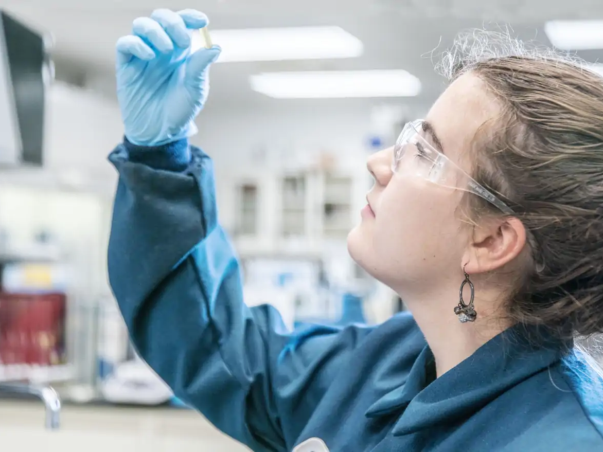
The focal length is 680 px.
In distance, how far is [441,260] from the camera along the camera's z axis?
0.94 meters

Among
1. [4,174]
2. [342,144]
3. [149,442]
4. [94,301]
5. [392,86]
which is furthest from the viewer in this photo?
[342,144]

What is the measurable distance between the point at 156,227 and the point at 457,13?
22.3 inches

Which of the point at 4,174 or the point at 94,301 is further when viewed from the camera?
the point at 4,174

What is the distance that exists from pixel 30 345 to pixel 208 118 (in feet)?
14.4

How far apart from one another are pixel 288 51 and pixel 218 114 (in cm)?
301

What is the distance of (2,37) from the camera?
64.5 inches

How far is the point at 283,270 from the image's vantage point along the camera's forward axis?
6364 mm

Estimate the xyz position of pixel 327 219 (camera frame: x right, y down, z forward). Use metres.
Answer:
(0.25, -0.06, 6.55)

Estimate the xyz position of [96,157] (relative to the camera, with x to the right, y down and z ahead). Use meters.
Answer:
(-1.64, -0.55, 5.47)

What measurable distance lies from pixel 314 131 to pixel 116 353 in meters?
4.91

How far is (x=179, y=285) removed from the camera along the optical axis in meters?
1.10

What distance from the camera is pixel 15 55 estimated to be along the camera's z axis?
5.47 feet

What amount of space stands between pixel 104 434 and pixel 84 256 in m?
2.79

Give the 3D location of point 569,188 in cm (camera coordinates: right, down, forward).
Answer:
(33, -5, 85)

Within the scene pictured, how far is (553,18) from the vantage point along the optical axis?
103cm

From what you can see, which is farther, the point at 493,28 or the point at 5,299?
the point at 5,299

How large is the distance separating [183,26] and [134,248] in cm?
35

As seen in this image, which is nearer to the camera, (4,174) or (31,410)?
(31,410)

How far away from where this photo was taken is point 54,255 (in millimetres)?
4471

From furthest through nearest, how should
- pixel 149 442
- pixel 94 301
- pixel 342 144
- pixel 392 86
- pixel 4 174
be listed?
pixel 342 144 → pixel 392 86 → pixel 4 174 → pixel 94 301 → pixel 149 442

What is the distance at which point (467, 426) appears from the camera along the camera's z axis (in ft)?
2.81

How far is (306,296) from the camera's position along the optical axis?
15.5 ft
